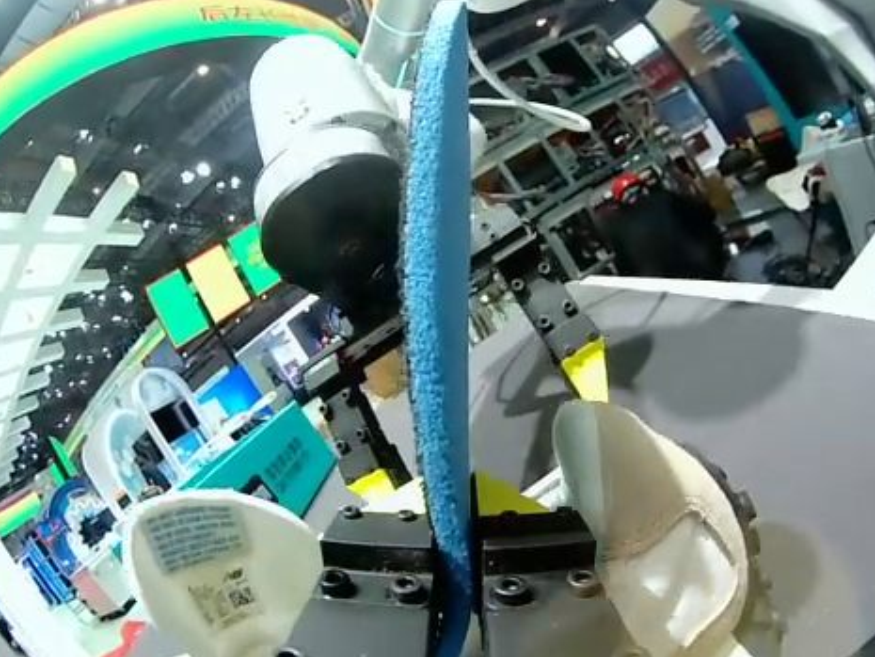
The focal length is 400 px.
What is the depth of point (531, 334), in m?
0.732
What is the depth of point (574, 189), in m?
2.251
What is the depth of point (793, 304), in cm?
26.3
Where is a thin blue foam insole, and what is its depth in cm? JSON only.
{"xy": [437, 219], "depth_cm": 7.1}
